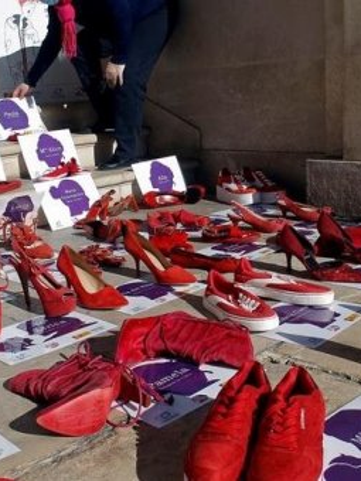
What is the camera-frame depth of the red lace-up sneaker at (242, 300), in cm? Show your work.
Opposite edges: (206, 281), (278, 326)
True size parallel to the image plane ~ 36.9 cm
Size in pixels = sqrt((278 - 206)**2 + (326 - 281)**2) = 85 px
Focal length ~ 660 px
Distance = focal length * true size / size in pixels = 660 * 36.9 / 85 = 286.5 cm
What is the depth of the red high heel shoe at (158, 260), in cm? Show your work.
Opposite edges: (125, 235), (191, 284)
True size parallel to the image plane ~ 43.6 cm
Size in pixels = sqrt((191 - 125)**2 + (284 - 235)**2) = 82 px
Distance = focal length * true size / size in pixels = 660 * 43.6 / 82 = 350.9 cm
